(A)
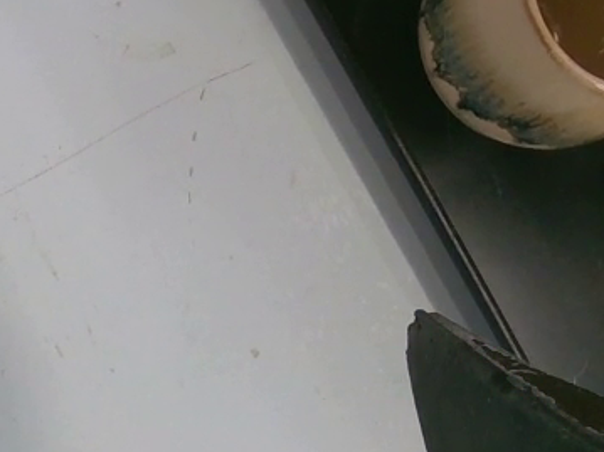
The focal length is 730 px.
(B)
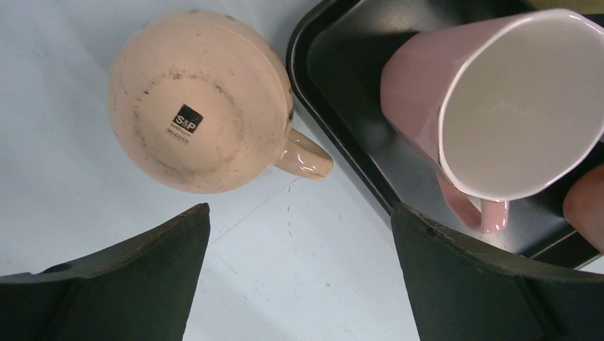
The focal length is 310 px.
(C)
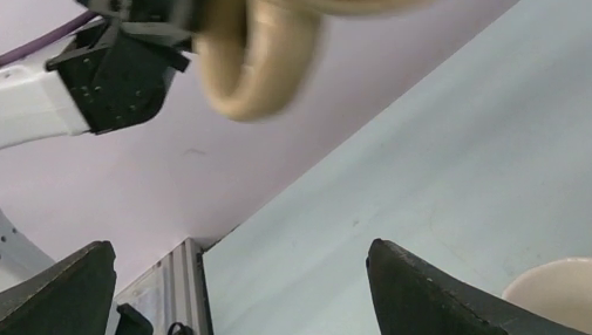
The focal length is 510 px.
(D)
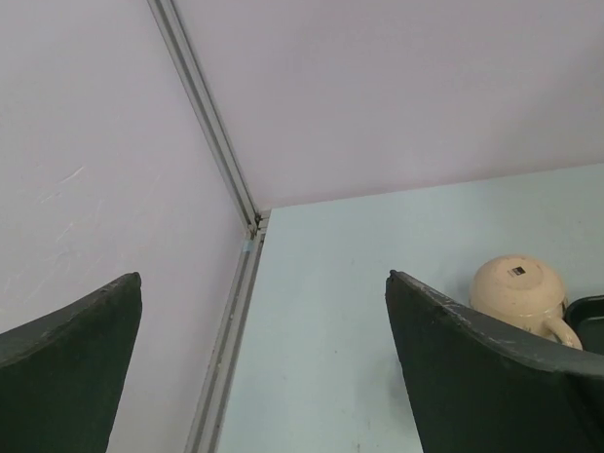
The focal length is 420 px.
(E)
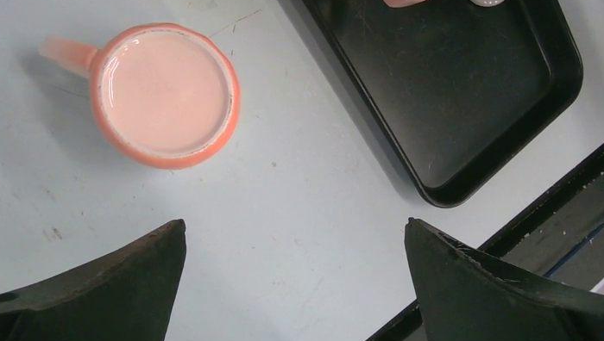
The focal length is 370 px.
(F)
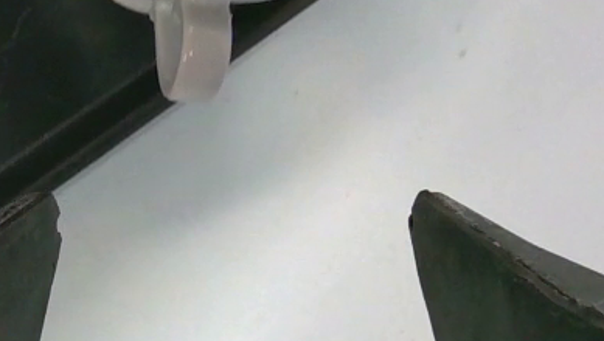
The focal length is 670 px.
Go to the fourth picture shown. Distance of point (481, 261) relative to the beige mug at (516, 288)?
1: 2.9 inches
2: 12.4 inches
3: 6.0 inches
3: 6.0 inches

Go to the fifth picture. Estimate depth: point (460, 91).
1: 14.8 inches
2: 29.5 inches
1: 14.8 inches

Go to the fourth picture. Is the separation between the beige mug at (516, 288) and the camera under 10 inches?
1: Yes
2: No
2: No

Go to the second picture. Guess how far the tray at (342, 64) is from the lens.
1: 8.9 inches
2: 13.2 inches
1: 8.9 inches

